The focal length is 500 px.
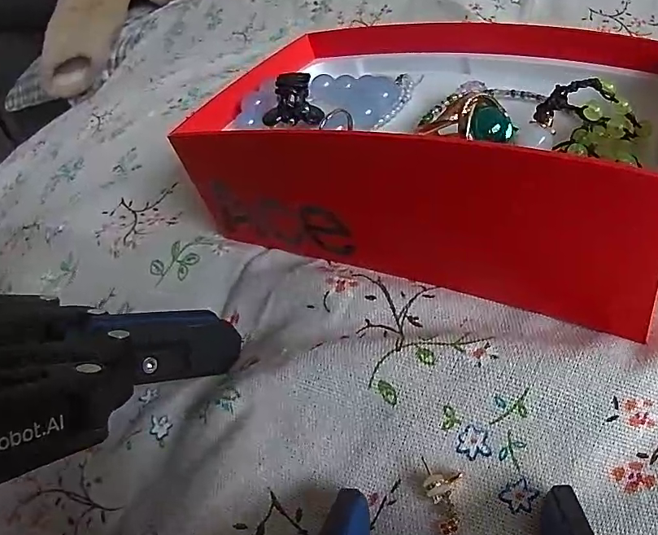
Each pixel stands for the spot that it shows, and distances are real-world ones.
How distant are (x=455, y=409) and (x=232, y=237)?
132 millimetres

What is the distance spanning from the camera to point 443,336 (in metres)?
0.139

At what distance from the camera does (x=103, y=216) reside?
27.0 centimetres

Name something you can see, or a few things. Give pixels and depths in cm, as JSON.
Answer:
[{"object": "box", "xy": [455, 207], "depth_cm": 13.0}]

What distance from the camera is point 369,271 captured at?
0.572ft

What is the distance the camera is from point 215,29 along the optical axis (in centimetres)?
55.4

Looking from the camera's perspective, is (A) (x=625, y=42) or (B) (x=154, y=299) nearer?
(A) (x=625, y=42)

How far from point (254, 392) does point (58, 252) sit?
0.621 ft

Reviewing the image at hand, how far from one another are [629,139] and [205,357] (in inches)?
5.63

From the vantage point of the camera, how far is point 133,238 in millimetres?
245

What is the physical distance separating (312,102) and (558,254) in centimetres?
12.9

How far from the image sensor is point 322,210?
16.6 centimetres

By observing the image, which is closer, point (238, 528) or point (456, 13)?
point (238, 528)

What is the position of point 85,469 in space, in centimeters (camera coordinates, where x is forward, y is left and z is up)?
(15.9, 9.4, -6.6)

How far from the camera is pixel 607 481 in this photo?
0.324 feet

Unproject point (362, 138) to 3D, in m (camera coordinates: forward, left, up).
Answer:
(0.131, -0.008, 0.035)

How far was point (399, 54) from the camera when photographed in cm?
20.8

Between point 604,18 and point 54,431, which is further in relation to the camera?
point 604,18
